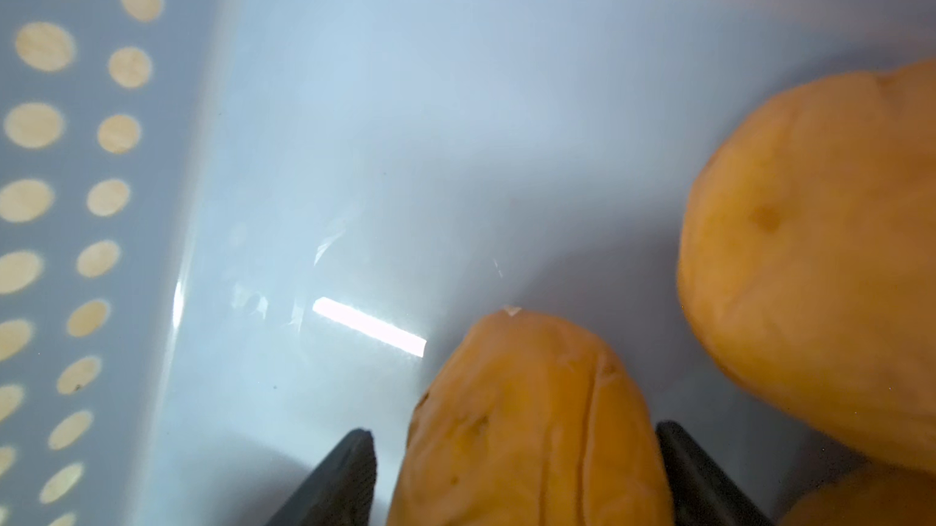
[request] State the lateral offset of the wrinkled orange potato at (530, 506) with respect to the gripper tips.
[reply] right: 2 mm
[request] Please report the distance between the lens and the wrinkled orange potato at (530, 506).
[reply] 60 mm
